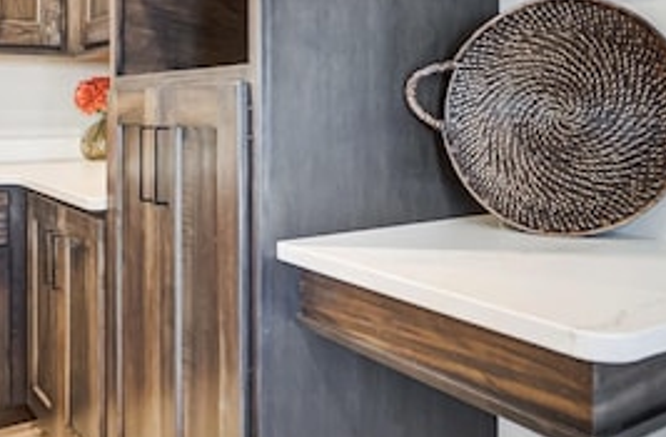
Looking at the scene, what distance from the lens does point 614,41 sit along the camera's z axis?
1.22 metres

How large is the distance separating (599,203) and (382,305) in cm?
47

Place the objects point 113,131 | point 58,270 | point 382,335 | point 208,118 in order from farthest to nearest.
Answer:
point 58,270 > point 113,131 > point 208,118 > point 382,335

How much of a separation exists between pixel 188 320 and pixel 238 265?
0.24 meters

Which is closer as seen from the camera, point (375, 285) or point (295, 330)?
point (375, 285)

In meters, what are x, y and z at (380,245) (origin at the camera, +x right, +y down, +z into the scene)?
(0.08, 0.04, 1.18)

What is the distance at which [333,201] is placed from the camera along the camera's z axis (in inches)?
50.0

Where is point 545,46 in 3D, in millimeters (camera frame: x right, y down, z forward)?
(405, -336, 1288)

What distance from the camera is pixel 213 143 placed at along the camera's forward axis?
1.26 meters

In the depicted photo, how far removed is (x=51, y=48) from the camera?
2.59 meters

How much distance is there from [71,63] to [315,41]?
7.04 feet

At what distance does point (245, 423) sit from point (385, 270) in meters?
0.44

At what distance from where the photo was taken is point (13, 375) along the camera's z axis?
7.88 ft

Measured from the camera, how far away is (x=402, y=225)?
1359 mm

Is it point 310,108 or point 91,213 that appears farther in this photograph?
point 91,213

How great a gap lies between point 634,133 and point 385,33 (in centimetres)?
48

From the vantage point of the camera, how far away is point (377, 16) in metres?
1.27

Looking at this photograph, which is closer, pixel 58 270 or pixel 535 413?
pixel 535 413

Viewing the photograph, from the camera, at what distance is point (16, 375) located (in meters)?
2.41

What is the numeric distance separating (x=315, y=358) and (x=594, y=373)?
0.60 metres

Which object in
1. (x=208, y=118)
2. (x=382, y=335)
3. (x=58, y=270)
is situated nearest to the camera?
(x=382, y=335)

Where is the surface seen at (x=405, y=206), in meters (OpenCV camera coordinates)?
(0.14, -0.03, 1.37)

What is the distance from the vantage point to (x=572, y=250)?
1.14m
